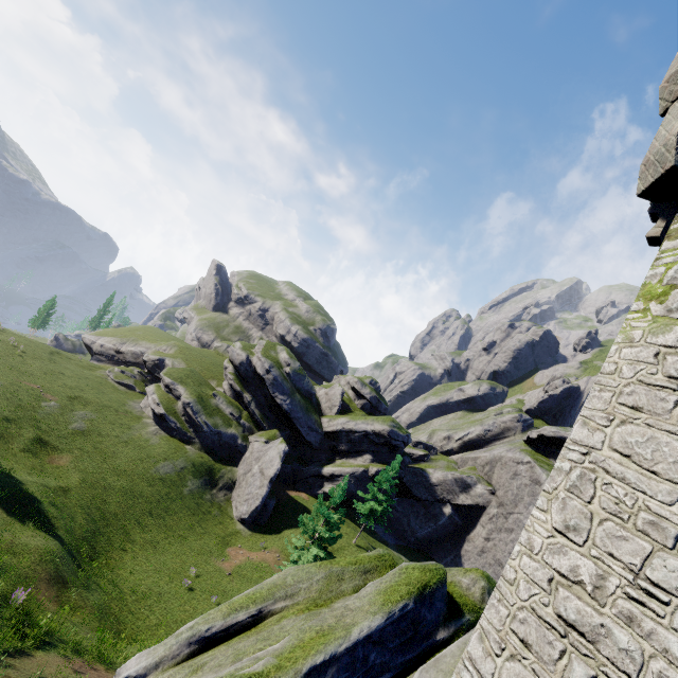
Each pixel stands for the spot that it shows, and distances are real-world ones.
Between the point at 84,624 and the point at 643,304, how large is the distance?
2730cm

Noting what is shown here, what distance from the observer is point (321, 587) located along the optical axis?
8.77 meters

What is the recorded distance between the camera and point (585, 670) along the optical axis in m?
4.12

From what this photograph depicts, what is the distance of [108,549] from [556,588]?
1223 inches

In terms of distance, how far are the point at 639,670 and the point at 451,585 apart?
21.0 ft

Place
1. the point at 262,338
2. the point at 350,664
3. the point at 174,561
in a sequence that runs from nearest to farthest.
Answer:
the point at 350,664
the point at 174,561
the point at 262,338

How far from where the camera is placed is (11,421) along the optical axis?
28.8 m

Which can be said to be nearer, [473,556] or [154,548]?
[154,548]

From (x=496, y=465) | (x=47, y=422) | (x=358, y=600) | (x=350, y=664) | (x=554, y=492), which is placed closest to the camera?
(x=554, y=492)

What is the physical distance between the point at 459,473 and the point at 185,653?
4452cm

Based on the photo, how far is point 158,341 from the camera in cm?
5716

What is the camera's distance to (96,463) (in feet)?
101

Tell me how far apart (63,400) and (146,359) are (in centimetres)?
1613

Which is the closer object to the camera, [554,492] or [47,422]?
[554,492]

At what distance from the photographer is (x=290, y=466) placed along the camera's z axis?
146ft

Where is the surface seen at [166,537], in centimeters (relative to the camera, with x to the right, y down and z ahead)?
(-1482, 1710, 2919)

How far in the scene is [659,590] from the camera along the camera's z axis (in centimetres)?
399

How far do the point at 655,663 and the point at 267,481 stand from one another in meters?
37.0

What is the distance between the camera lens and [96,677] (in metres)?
14.0

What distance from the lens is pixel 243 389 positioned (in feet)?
156

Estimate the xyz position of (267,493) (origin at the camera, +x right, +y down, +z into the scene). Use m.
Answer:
(-7.66, 16.51, 36.31)

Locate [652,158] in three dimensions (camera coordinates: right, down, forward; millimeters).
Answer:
(5793, -3343, 6273)

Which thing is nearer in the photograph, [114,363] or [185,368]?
[185,368]
